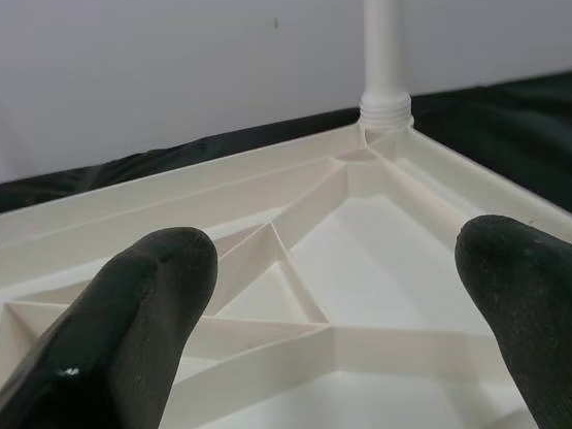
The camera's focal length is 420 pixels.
which of the ribbed underside at (380,228) and the surface at (266,149) does the camera see from farther away -> the surface at (266,149)
Do you think the surface at (196,317) or the surface at (294,338) is closer to the camera? -> the surface at (196,317)
Work out how far the surface at (266,149) is from the ribbed underside at (380,228). -> 13.7 cm
In three-dimensional space, how far apart are the surface at (129,274) and the surface at (286,172)? -> 30.8 cm
Which is at less depth: the surface at (129,274) or the surface at (286,172)? -> the surface at (129,274)
How far back from the lens is the surface at (531,238)? -> 8.1 cm
Can you tell how far the surface at (166,25) is from the camera? -> 53.7 cm
How far would I have to move to get from the surface at (531,238) to the surface at (294,338) in a straight line? -> 13.7 cm
